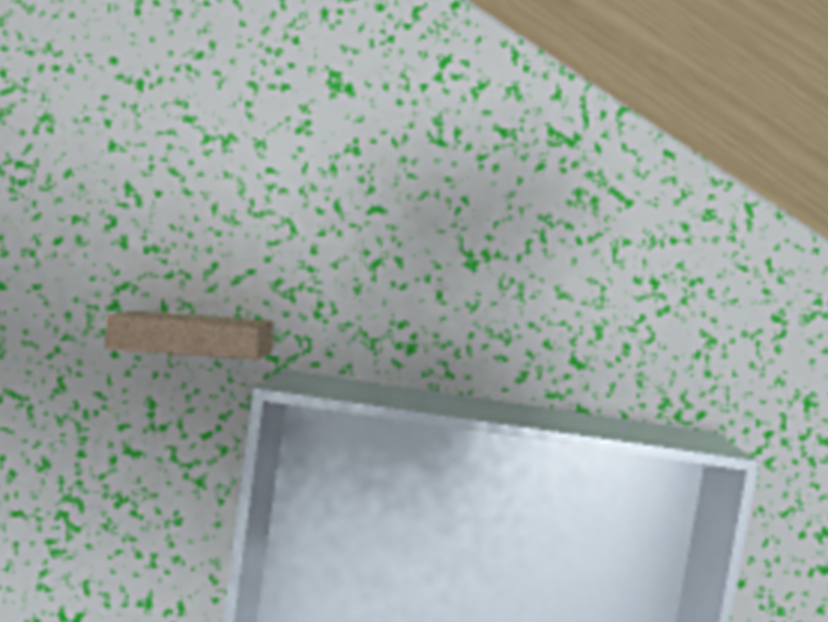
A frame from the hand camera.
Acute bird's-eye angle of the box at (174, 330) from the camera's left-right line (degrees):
4°
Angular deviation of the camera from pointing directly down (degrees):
4°
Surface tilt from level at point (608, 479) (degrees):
0°
